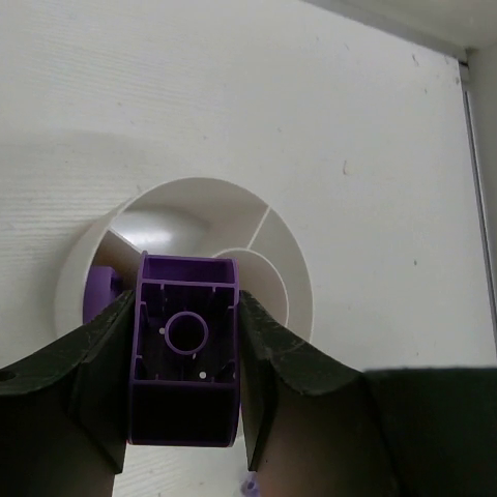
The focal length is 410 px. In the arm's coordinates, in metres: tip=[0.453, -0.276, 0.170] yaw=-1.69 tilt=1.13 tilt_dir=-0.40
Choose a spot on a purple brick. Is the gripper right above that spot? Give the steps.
Purple brick: at (185, 357)
Going straight down, the gripper lands at: (184, 298)
Gap right in the picture ≈ -0.011 m
Gap up in the picture ≈ -0.019 m
Picture right, in the arm's axes = (cos(yaw), sin(yaw)) = (cos(-1.69), sin(-1.69)) = (-0.119, -0.993)
Picture up, in the arm's axes = (-sin(yaw), cos(yaw)) = (0.993, -0.119)
Move = gap right · picture right + gap up · picture up = -0.011 · (-0.119, -0.993) + (-0.019) · (0.993, -0.119) = (-0.018, 0.013) m
Goal = tip + move = (0.453, -0.276) + (-0.018, 0.013) = (0.435, -0.263) m
Distance to move = √((-0.018)² + 0.013²) = 0.022 m
Lined up (within 0.02 m)? 0.022 ≥ 0.02, so no
